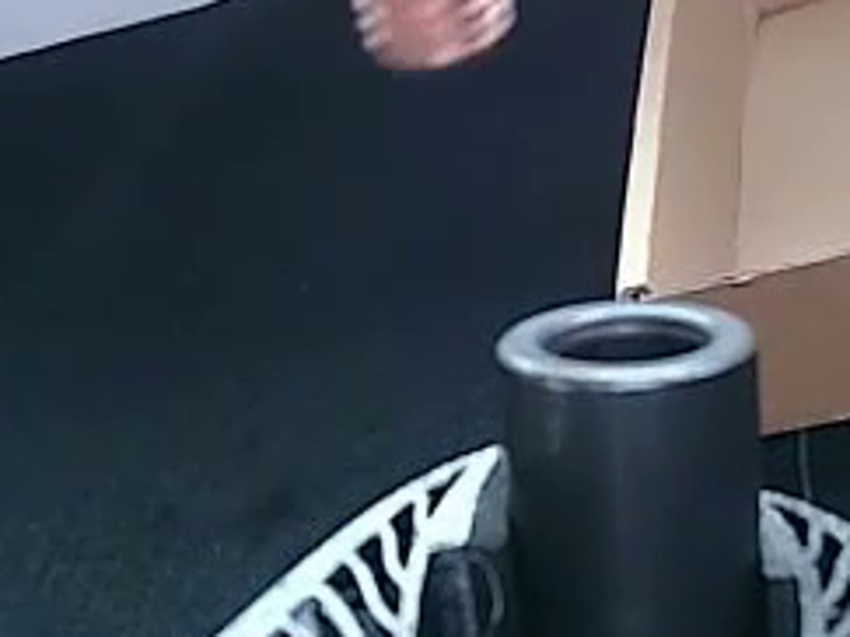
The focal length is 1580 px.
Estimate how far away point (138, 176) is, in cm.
49.2
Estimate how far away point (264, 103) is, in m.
0.49
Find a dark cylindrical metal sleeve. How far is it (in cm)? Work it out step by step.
Pixel: (627, 540)
Endpoints: (512, 582), (764, 574)
Size in the image = sqrt((764 - 512)^2 + (582 - 574)^2) = 252 px
True size: about 2.0 cm
Depth = focal length * true size / size in the image = 1580 * 2.0 / 252 = 12.5 cm
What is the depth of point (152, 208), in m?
0.47
